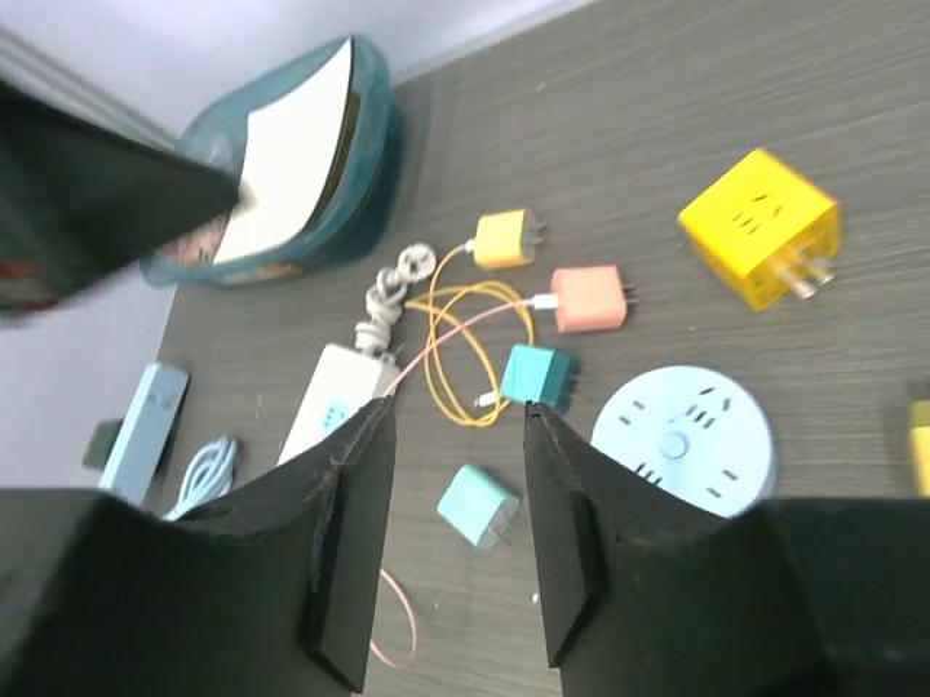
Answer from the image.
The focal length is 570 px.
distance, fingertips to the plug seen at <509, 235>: 32.0 cm.
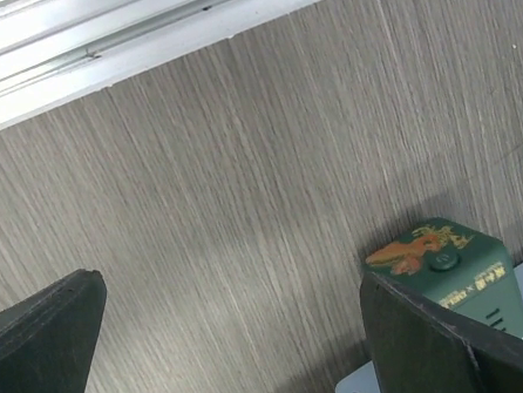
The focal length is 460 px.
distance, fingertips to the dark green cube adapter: 12.5 cm.
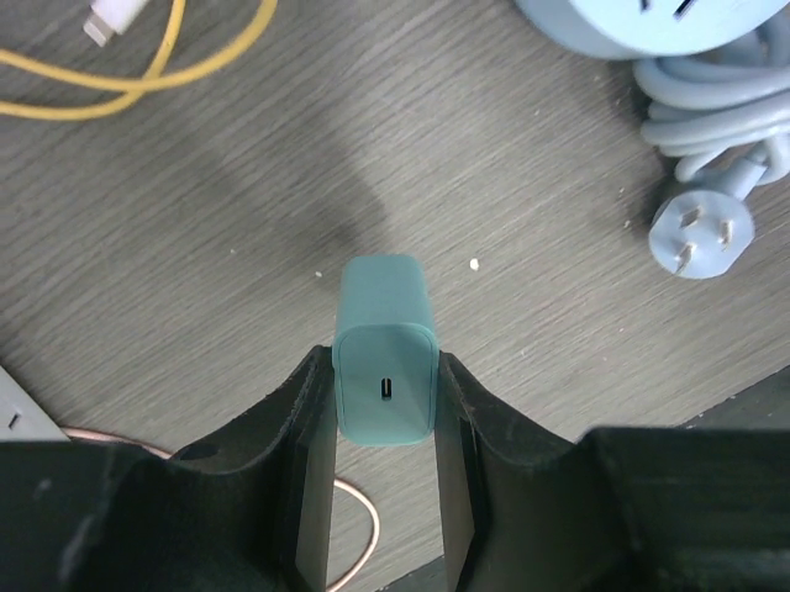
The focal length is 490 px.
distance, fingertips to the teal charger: 2.7 cm.
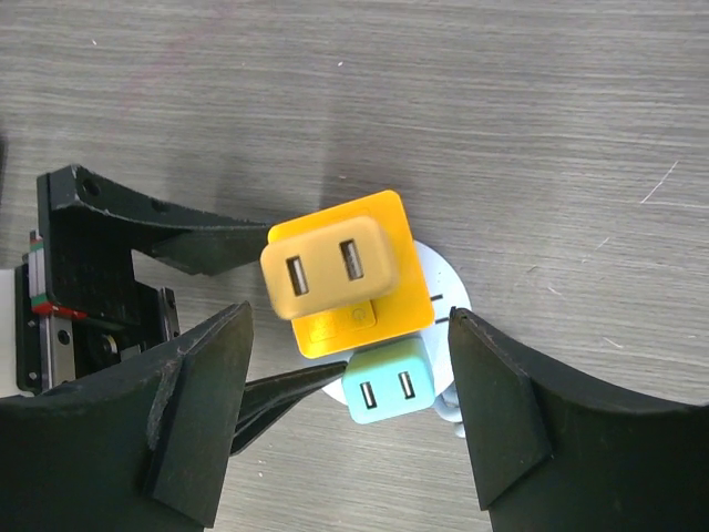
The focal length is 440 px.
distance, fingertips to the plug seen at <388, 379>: 5.9 cm.
